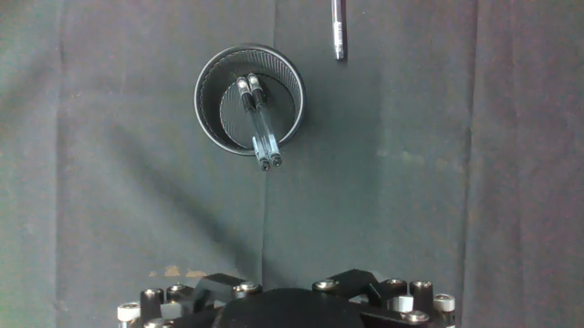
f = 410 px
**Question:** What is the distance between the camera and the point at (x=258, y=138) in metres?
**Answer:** Roughly 0.326 m.

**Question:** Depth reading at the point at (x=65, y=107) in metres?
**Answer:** Somewhere near 0.416 m.

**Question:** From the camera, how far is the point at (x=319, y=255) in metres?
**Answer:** 0.420 m or so.

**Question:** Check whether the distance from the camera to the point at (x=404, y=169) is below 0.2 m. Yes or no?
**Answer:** No

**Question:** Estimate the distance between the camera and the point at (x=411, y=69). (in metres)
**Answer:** It's about 0.423 m away.

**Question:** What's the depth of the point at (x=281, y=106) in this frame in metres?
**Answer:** 0.414 m or so.

